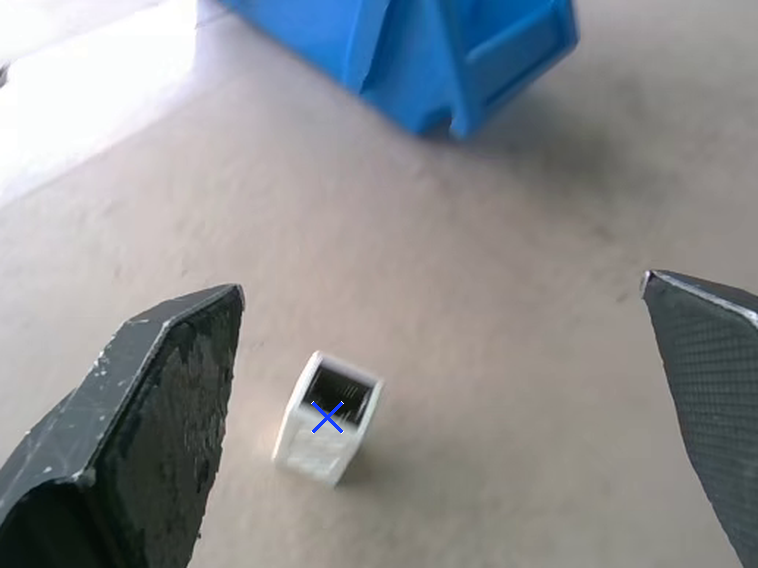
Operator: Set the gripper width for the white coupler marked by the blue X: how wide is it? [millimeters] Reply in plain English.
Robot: 18 millimetres
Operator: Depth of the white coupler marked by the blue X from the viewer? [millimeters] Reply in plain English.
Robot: The camera is 131 millimetres from the white coupler marked by the blue X.
